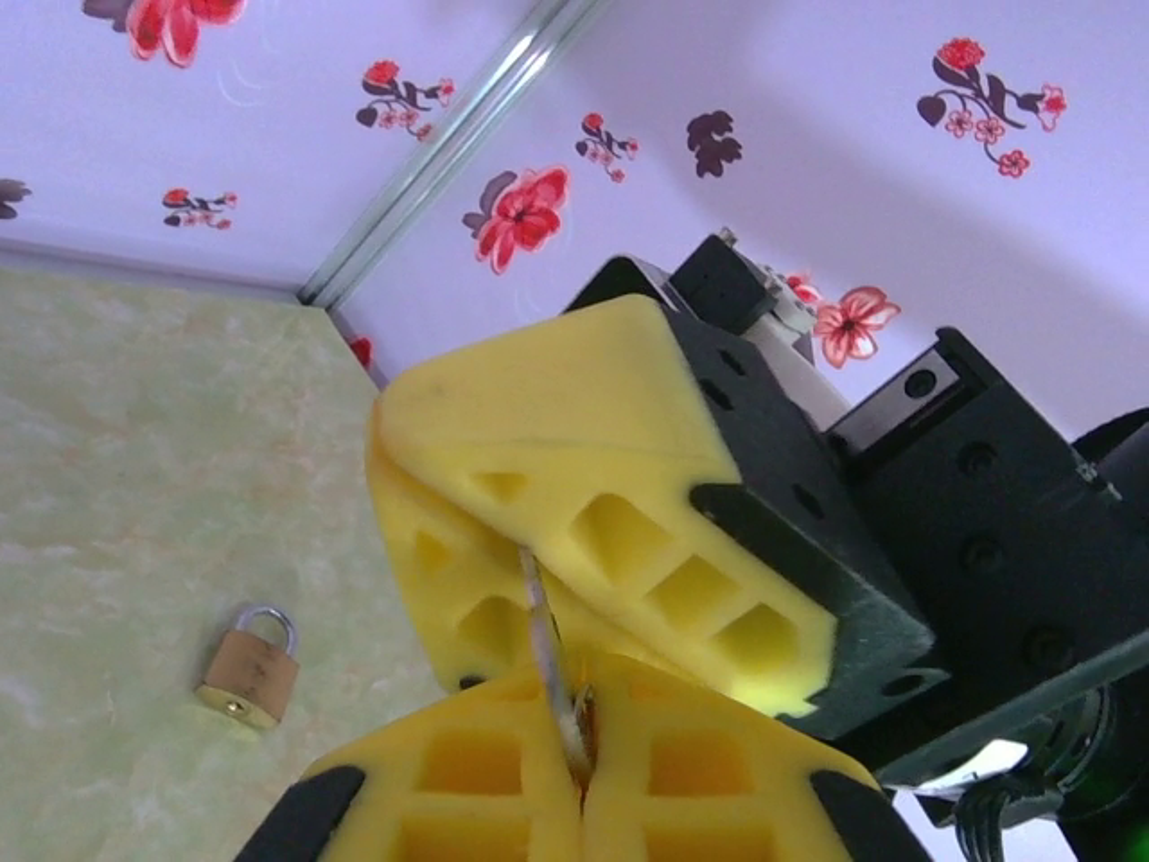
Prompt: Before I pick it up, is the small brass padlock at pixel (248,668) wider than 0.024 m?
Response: yes

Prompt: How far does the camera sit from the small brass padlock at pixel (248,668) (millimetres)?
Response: Depth: 386 mm.

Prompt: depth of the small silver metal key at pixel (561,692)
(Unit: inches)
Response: Roughly 3.0 in from the viewpoint.

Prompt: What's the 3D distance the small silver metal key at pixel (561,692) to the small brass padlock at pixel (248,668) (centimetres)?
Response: Roughly 37.3 cm.

